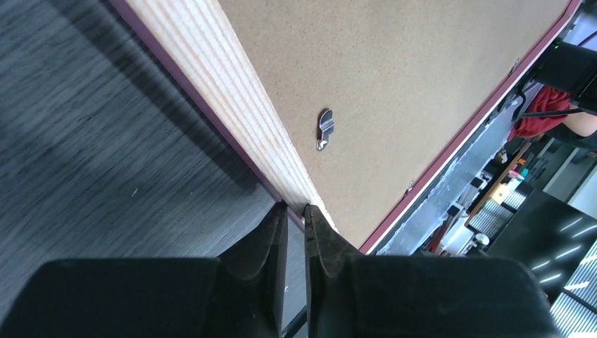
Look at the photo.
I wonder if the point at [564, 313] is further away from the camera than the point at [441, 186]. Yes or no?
yes
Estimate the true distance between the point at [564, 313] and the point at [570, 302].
about 4.8 inches
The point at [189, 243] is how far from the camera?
about 5.2 inches
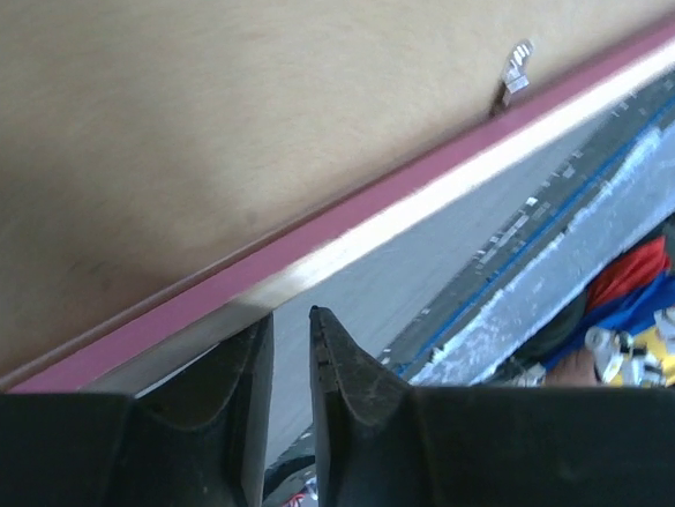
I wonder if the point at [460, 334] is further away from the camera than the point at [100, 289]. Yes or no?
yes
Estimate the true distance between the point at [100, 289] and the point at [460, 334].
about 12.7 inches
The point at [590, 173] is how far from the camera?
about 12.0 inches
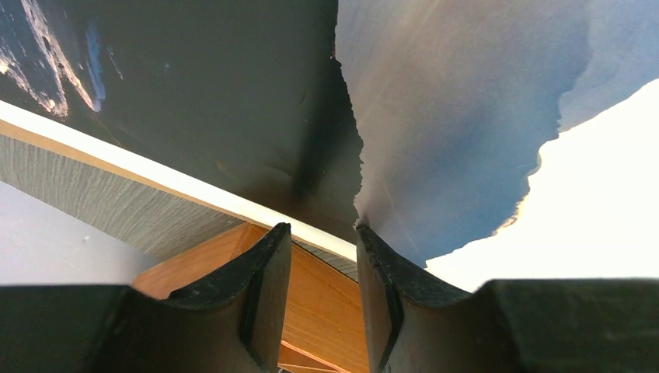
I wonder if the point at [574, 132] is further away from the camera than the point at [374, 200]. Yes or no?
no
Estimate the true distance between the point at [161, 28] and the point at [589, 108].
about 4.4 inches
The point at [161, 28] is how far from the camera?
about 3.6 inches
